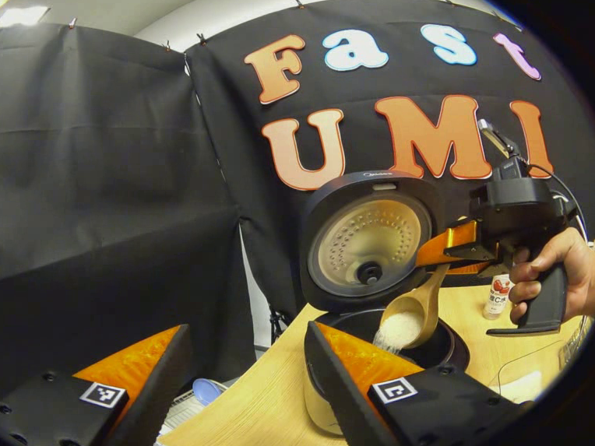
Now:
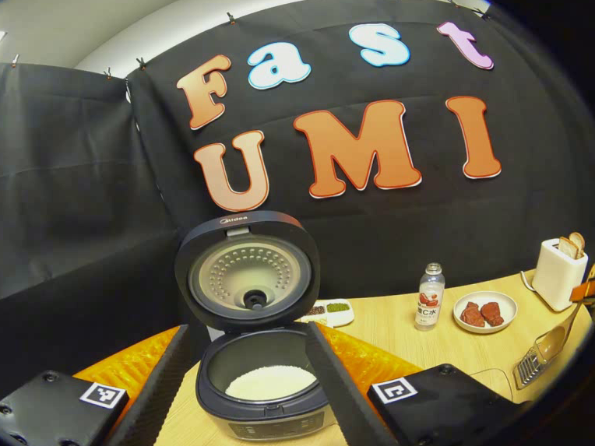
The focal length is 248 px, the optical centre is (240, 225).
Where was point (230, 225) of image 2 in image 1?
[376, 178]
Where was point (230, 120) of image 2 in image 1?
[305, 97]
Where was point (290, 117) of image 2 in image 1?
[369, 99]
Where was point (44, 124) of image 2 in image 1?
[102, 83]
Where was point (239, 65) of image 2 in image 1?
[313, 46]
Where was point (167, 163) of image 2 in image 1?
[228, 137]
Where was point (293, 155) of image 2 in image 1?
[372, 136]
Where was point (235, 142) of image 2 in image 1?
[311, 118]
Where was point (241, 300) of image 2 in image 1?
[353, 273]
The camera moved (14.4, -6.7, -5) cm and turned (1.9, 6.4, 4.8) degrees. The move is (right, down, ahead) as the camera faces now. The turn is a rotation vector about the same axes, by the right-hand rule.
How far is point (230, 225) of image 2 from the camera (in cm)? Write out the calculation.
In image 1: (376, 178)
Lens distortion: too large to triangulate
Depth ≈ 33.3 cm
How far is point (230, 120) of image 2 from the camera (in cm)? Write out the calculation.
In image 1: (305, 97)
Lens distortion: too large to triangulate
Depth ≈ 84.9 cm
